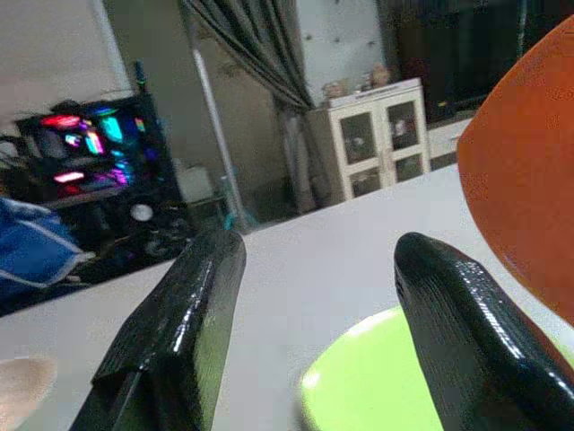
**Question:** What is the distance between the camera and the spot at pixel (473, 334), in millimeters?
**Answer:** 63 mm.

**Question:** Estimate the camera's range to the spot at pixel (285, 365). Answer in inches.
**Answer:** 13.6 in.

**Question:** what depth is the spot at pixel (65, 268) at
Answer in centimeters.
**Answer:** 79.6 cm.

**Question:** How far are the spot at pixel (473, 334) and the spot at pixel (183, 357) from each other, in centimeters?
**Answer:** 5.0 cm.

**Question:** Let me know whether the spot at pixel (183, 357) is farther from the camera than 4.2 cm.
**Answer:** Yes.

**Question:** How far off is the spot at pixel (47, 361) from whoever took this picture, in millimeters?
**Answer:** 349 mm.

